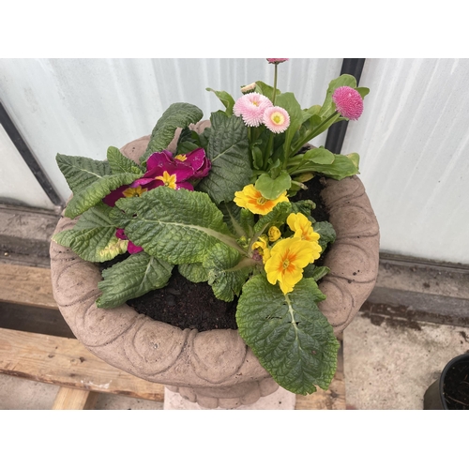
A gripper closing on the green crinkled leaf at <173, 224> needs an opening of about 8.7 cm.
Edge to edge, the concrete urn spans 36.3 cm.
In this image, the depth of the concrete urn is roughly 77.9 cm.
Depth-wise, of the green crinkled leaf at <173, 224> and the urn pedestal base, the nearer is the green crinkled leaf.
